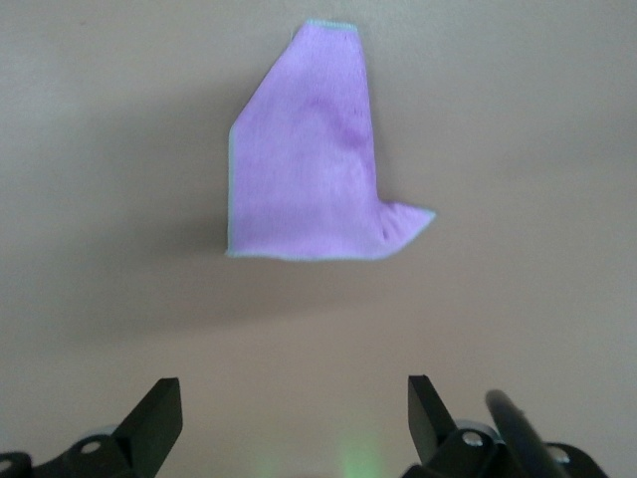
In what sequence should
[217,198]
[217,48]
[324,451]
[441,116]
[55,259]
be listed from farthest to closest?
[324,451] → [55,259] → [217,198] → [441,116] → [217,48]

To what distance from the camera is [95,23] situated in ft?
1.083

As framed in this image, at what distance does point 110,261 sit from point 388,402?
1.313ft

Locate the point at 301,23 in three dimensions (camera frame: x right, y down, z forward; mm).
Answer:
(-17, -189, 334)

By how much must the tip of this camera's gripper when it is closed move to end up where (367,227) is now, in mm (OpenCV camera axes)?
(60, -73, 241)

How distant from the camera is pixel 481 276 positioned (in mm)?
448

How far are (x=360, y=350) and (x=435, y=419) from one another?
0.385 meters

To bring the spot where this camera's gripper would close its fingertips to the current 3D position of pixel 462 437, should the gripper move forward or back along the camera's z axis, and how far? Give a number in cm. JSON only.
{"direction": "back", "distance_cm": 5.9}

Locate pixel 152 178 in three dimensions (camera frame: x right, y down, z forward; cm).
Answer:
(-17.1, -6.3, 39.0)

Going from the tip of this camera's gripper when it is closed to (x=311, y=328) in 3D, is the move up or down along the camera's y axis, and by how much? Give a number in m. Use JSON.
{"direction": "down", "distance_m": 0.048}

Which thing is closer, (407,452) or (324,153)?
(324,153)

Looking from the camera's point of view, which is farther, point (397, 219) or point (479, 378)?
point (479, 378)

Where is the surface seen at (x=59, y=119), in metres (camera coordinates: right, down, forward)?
(-0.249, -0.115, 0.363)

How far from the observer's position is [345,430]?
1.824ft

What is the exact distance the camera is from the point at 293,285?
44.8 cm

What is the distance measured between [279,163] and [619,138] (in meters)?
0.341

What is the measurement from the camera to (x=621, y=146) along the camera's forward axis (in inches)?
15.15

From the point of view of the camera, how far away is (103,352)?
48.5 centimetres

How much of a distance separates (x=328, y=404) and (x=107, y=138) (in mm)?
424

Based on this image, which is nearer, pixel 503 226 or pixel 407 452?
pixel 503 226

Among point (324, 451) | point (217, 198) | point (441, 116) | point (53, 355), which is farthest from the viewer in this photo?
point (324, 451)

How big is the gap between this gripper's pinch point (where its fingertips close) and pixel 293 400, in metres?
0.399

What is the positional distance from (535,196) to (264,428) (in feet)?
1.528

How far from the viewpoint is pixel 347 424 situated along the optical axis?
0.551 m

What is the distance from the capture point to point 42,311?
45.7 cm

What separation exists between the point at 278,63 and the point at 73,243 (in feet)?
0.966

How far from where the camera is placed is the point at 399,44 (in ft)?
1.123
